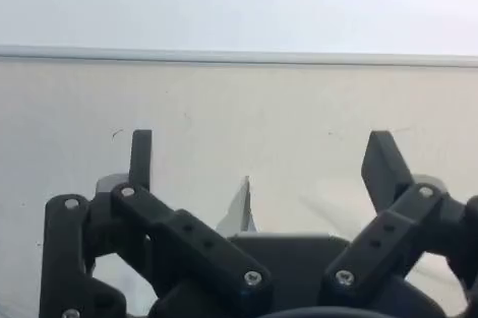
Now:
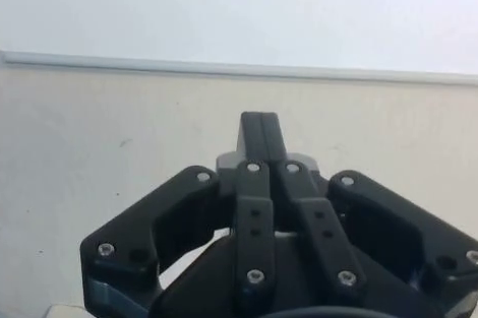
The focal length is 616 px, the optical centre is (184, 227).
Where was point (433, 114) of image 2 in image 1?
[427, 96]
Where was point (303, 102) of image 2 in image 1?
[294, 87]
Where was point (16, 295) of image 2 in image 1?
[17, 288]
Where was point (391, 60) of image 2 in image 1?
[381, 42]
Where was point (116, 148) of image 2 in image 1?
[108, 139]
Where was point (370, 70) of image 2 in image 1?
[361, 53]
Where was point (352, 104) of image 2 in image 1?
[344, 88]
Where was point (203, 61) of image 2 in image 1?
[191, 49]
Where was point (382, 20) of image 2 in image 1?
[371, 2]
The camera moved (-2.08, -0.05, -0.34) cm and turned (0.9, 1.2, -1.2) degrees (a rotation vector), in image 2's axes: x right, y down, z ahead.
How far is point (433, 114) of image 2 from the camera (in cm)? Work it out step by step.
Match in image 1: (427, 96)
Lens distortion: small
Without the rotation = (427, 96) rotated by (-0.9, -1.2, 1.2) degrees = (414, 112)
Parallax in x = 414 − 433 = -19 px
Pixels from centre = 414 − 184 = 230 px
Depth = (focal length × move right − pixels from centre × move ahead) / parallax = (616 × (-2.08) − 230 × (-0.34)) / (-19) = (-1281.28 − (-78.2)) / (-19) = -1203.08 / (-19) = 63.3 cm
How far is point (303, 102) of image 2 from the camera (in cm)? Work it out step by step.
Match in image 1: (294, 87)
Lens distortion: small
Without the rotation = (294, 87) rotated by (-0.9, -1.2, 1.2) degrees = (283, 100)
Parallax in x = 283 − 303 = -20 px
Pixels from centre = 283 − 184 = 99 px
Depth = (focal length × move right − pixels from centre × move ahead) / parallax = (616 × (-2.08) − 99 × (-0.34)) / (-20) = (-1281.28 − (-33.66)) / (-20) = -1247.62 / (-20) = 62.4 cm
